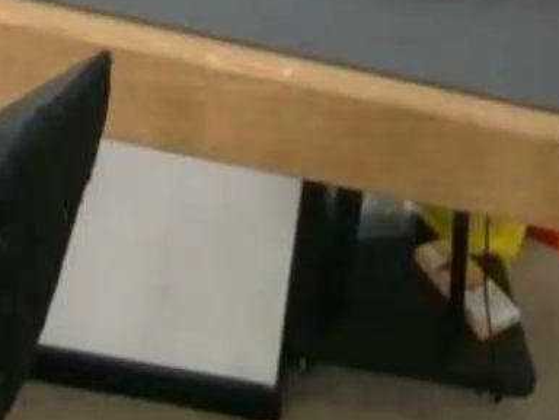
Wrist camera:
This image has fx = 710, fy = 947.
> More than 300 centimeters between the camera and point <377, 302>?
nope
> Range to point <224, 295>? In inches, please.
About 44.2 inches.
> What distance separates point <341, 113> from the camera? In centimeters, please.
19.0 centimeters.
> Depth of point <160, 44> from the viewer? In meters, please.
Maybe 0.190 meters.
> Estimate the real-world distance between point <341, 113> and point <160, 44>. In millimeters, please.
About 50 millimeters.
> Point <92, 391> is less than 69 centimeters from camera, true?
nope
